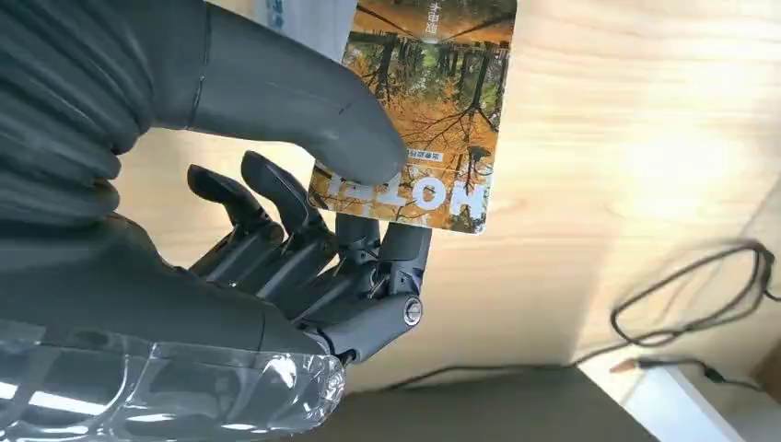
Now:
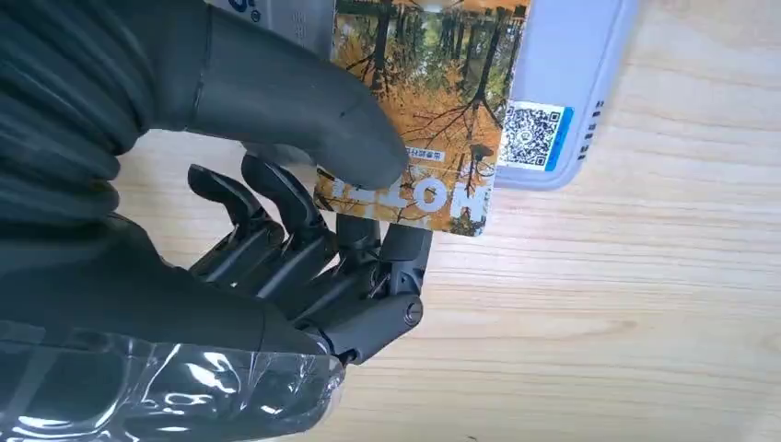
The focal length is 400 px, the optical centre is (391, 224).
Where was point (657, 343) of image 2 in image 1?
[541, 213]
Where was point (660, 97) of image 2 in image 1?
[532, 30]
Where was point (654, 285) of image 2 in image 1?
[537, 168]
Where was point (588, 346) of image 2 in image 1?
[499, 222]
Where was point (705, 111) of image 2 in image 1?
[557, 40]
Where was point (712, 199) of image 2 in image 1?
[566, 101]
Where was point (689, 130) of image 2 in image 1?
[549, 53]
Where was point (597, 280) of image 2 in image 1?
[502, 167]
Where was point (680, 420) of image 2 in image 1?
[559, 276]
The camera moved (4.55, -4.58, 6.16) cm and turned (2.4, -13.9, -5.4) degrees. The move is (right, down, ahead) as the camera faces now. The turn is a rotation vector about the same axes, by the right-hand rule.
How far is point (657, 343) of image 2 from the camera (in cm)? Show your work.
In image 1: (541, 213)
Lens distortion: small
With the camera's turn undone = (541, 213) rotated by (-2.4, 13.9, 5.4) degrees = (665, 251)
Parallax in y = 251 − 343 = -92 px
Pixels from centre = 251 − 224 = 27 px
Depth = (focal length × move down − pixels from centre × move ahead) / parallax = (400 × (-4.58) − 27 × 6.16) / (-92) = (-1832 − 166.32) / (-92) = -1998.32 / (-92) = 21.7 cm
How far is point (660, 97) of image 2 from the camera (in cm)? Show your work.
In image 1: (532, 30)
Lens distortion: small
With the camera's turn undone = (532, 30) rotated by (-2.4, 13.9, 5.4) degrees = (670, 47)
Parallax in y = 47 − 97 = -50 px
Pixels from centre = 47 − 224 = -177 px
Depth = (focal length × move down − pixels from centre × move ahead) / parallax = (400 × (-4.58) − (-177) × 6.16) / (-50) = (-1832 − (-1090.32)) / (-50) = -741.68 / (-50) = 14.8 cm
